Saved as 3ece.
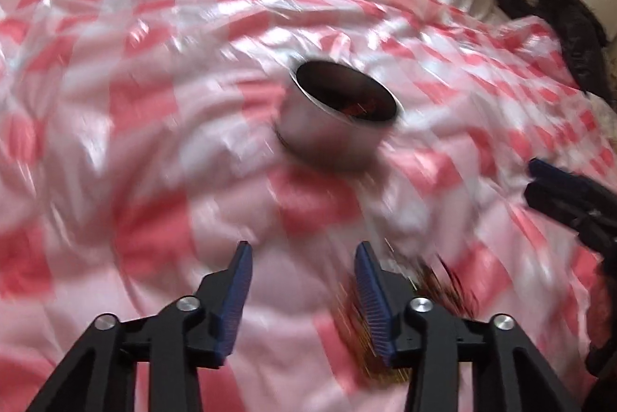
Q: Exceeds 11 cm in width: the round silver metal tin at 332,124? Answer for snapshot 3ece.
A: No
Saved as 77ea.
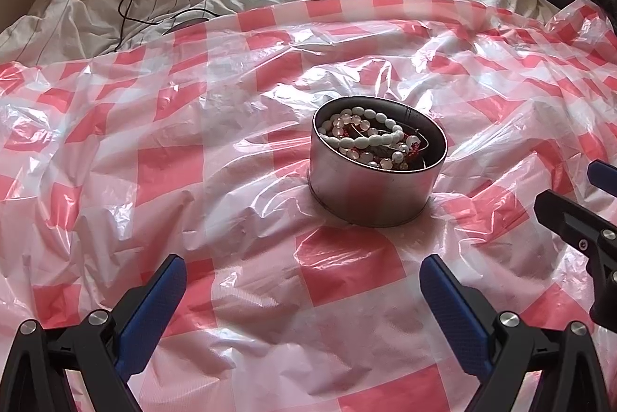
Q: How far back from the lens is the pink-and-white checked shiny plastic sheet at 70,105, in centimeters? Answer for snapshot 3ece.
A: 16.2 cm from the camera.
